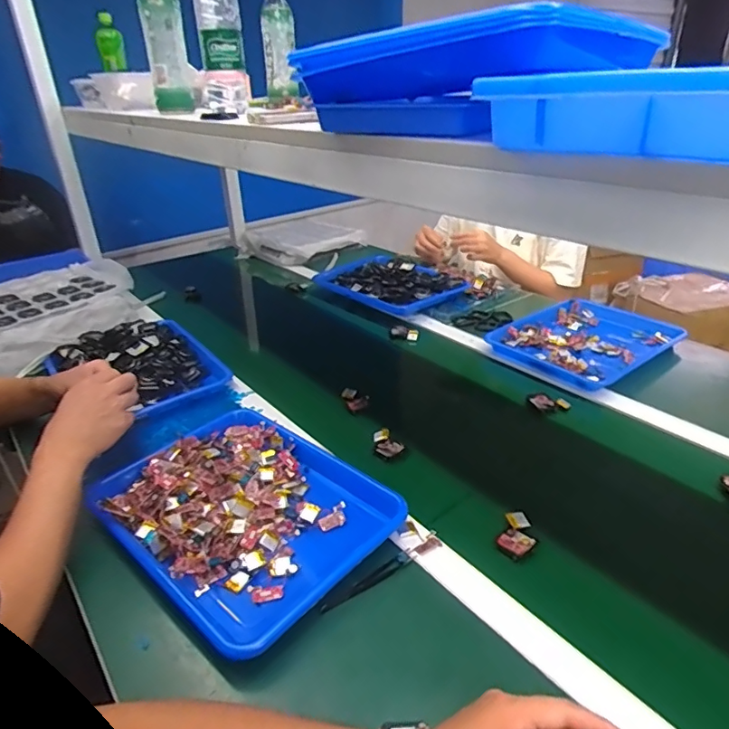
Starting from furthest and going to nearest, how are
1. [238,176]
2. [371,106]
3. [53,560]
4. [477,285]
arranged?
1. [238,176]
2. [477,285]
3. [53,560]
4. [371,106]

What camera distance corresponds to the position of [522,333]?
994 millimetres

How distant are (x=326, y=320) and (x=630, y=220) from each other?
1217 mm

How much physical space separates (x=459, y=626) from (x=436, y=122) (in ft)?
1.486

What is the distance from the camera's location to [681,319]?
2.186 meters

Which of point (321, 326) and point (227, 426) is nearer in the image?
point (227, 426)

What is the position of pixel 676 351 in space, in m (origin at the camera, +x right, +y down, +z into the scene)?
(0.565, -0.024, 0.951)

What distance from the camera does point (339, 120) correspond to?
487 millimetres

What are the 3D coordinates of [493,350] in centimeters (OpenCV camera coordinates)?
(23.7, -2.6, 96.5)

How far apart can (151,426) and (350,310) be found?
60.2cm

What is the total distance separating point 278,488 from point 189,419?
23.1 cm

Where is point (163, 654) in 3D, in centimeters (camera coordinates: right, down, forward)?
(-18.6, 26.9, 48.7)

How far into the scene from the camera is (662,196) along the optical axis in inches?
12.47

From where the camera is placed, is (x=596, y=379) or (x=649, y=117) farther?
(x=596, y=379)

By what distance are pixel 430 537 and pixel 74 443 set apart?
41.7 cm

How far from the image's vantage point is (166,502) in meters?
0.603

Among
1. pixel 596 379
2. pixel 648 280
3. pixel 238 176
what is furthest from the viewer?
pixel 648 280

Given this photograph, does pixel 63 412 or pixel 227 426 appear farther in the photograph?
pixel 227 426

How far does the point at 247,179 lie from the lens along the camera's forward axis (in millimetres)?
1468

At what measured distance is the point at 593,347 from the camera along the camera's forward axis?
3.134 feet

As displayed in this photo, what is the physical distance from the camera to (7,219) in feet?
2.065

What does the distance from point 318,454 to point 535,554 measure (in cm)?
28.7

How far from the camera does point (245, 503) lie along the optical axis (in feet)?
1.972
